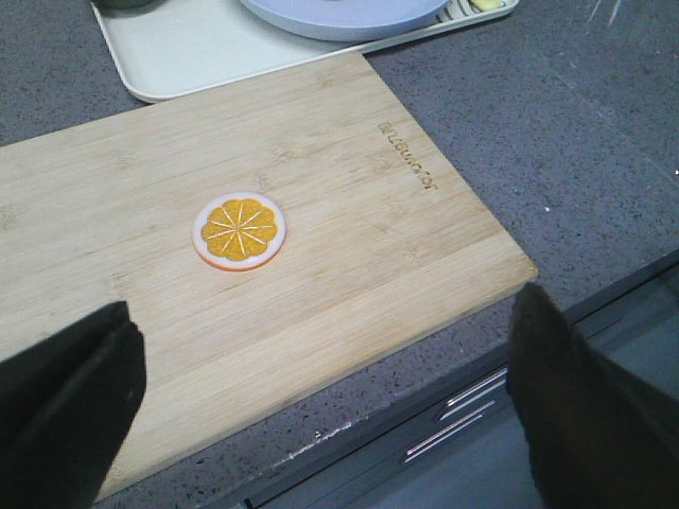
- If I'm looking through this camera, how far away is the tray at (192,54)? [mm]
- 440mm
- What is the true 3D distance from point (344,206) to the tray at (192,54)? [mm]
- 206mm
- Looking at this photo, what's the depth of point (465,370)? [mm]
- 316mm
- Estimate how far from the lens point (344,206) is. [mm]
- 345mm
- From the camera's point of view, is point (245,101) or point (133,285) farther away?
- Point (245,101)
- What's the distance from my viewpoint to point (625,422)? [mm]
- 71mm
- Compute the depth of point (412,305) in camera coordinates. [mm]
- 307mm
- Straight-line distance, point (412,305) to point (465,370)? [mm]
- 53mm
